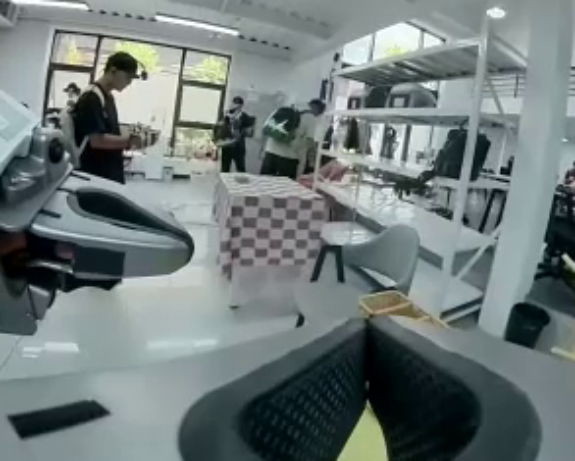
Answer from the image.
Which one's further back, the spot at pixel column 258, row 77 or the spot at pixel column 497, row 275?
the spot at pixel column 258, row 77
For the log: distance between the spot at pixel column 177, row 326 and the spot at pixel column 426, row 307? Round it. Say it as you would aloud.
one hundred fifty-eight centimetres
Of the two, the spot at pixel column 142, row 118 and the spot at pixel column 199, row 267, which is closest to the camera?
the spot at pixel column 199, row 267
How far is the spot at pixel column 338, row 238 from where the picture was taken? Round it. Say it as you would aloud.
three hundred two centimetres
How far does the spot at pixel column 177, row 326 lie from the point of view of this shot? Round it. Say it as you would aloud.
one hundred eighty-seven centimetres
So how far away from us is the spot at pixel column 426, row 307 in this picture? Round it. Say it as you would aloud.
one hundred eighty-five centimetres
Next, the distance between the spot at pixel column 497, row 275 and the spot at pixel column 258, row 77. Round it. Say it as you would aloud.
five hundred eighteen centimetres
